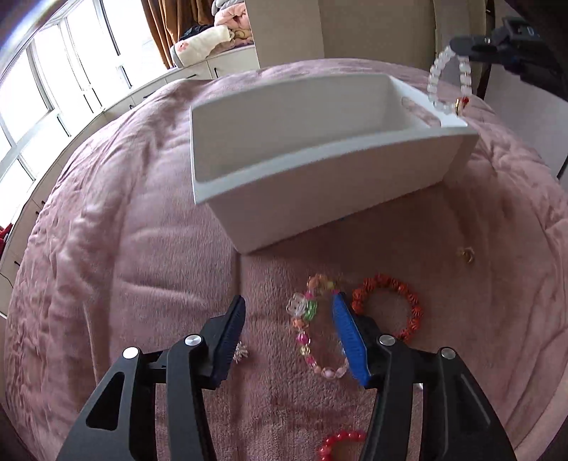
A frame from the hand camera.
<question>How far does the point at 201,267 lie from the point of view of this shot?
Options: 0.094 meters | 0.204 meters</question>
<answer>0.204 meters</answer>
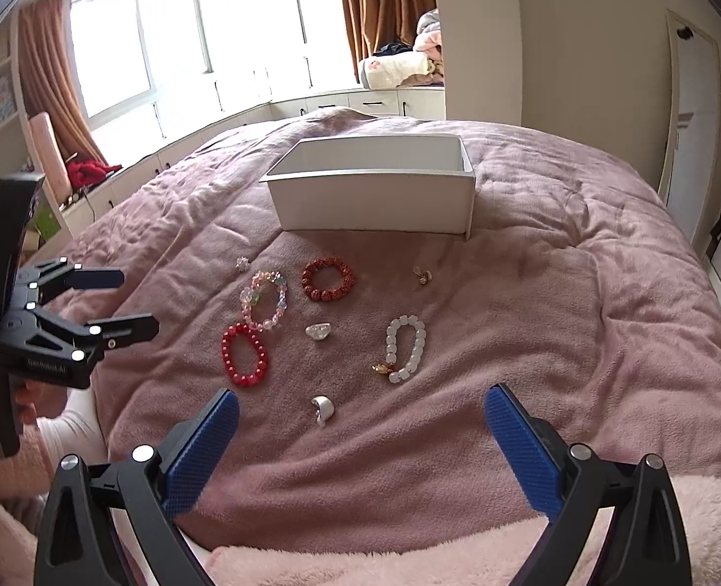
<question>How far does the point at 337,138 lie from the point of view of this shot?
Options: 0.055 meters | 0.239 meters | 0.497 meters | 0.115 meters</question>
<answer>0.497 meters</answer>
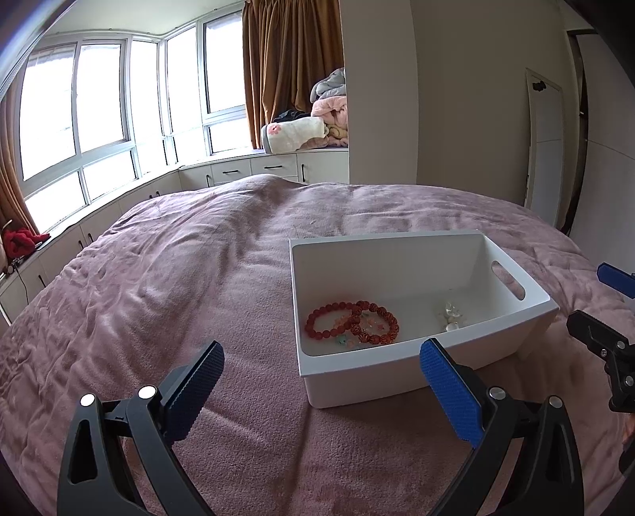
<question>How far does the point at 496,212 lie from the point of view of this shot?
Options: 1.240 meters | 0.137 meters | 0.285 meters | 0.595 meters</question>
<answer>0.595 meters</answer>
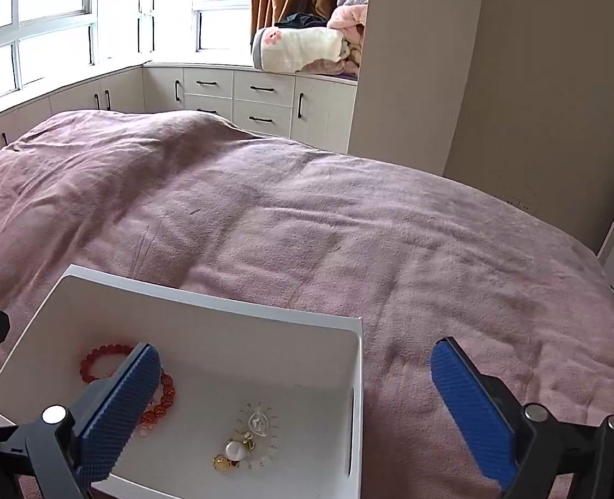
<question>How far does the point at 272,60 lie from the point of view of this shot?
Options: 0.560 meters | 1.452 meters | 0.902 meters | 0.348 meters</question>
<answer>1.452 meters</answer>
